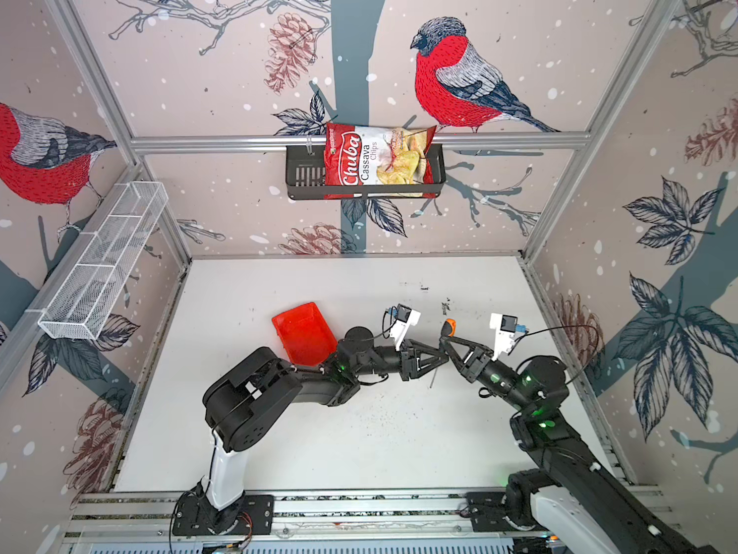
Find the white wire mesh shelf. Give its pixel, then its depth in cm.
(111, 246), 82.7 cm
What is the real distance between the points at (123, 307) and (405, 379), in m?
0.752
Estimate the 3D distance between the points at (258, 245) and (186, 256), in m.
0.254
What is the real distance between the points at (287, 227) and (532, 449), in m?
0.904
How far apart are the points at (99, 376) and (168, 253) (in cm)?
46.8
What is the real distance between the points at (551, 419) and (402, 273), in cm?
68.7
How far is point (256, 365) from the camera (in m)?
0.536
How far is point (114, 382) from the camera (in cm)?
90.3
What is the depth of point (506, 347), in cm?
68.8
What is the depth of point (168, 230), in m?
1.155
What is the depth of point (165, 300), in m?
1.171
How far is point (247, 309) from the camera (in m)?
1.098
